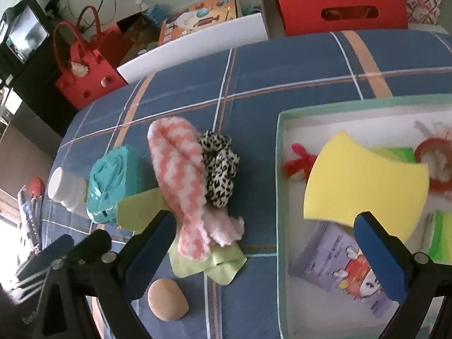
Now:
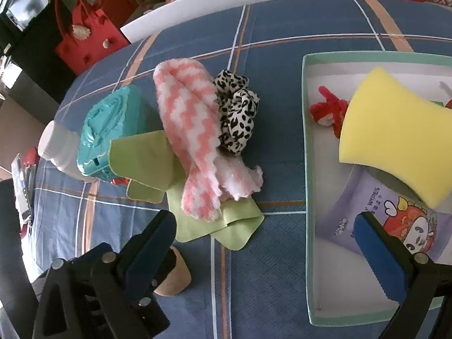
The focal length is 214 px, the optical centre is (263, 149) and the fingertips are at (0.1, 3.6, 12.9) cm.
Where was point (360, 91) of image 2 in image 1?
[322, 155]
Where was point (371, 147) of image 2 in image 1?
[330, 206]
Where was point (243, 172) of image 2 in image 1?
[227, 223]
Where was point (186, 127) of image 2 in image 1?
[177, 187]
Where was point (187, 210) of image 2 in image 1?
[183, 252]
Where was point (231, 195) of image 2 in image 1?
[218, 242]
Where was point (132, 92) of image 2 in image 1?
[130, 153]
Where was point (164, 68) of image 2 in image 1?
[157, 130]
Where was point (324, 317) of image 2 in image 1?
out of view
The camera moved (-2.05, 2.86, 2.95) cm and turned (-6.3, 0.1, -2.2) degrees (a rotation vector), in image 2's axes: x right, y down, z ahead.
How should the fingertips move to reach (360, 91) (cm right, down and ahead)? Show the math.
Match in image 1: (322, 155)
Lens distortion: too large to triangulate
Estimated depth ~ 13.1 cm
Right of the camera ~ 6.6 cm
Down from the camera ~ -4.0 cm
From the fingertips = (right, down, depth) - fingertips = (6.6, -4.0, 13.1) - (0.1, 3.6, 12.9) = (6.5, -7.6, 0.2) cm
Between the fingers? no
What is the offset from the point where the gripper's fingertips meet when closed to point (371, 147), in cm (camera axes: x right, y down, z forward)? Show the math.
Match in image 1: (330, 206)
Lens distortion: too large to triangulate
Estimated depth ~ 12.6 cm
Right of the camera ~ 7.0 cm
Down from the camera ~ -0.2 cm
From the fingertips = (right, down, depth) - fingertips = (7.0, -0.2, 12.6) - (0.1, 3.6, 12.9) = (6.9, -3.8, -0.3) cm
Between the fingers? no
